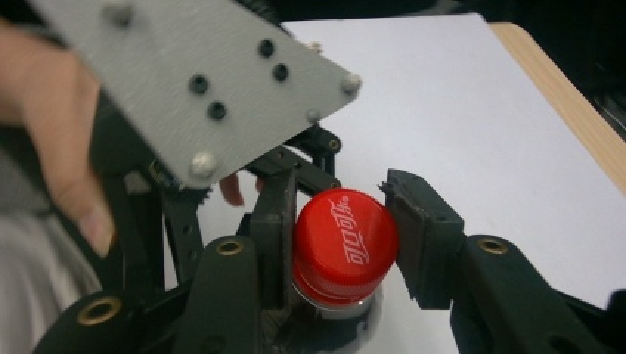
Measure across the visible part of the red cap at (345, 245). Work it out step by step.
Actual size ≈ 3.4 cm
Opposite edges: (345, 188), (345, 309)
Size in the image = 309 − 188 = 121 px
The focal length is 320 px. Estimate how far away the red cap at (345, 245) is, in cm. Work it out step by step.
Distance = focal length × actual size / size in the image = 320 × 3.4 / 121 = 9.0 cm
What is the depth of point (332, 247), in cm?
8.2
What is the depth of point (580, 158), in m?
0.387
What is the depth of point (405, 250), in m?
0.085
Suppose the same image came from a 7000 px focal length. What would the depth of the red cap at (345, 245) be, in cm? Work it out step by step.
Distance = focal length × actual size / size in the image = 7000 × 3.4 / 121 = 196.7 cm
